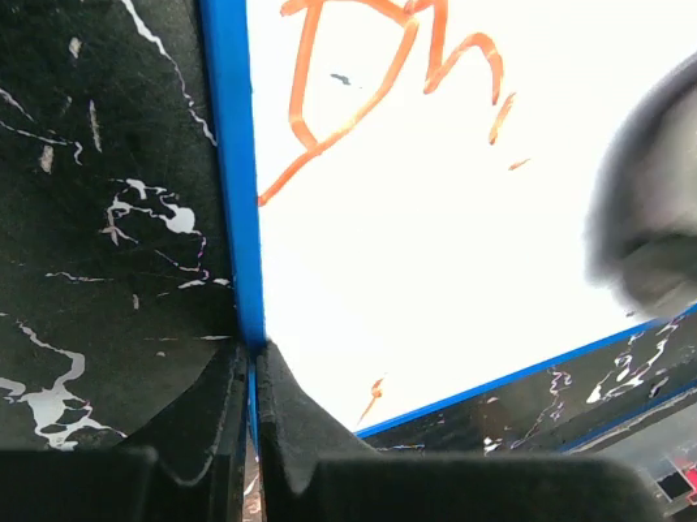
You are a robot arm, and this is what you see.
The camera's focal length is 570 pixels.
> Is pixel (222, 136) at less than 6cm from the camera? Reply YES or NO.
NO.
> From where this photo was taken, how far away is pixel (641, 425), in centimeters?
Around 43.3cm.
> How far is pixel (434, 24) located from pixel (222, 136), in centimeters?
4.1cm
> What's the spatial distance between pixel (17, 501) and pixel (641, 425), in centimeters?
roughly 47.4cm
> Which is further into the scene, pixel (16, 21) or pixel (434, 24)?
Pixel (434, 24), it's more distant.
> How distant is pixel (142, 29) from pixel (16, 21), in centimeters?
Best guess: 1.7cm.
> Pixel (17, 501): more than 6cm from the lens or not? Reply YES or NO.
NO.
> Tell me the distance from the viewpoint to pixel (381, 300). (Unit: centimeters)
It's about 15.7cm away.
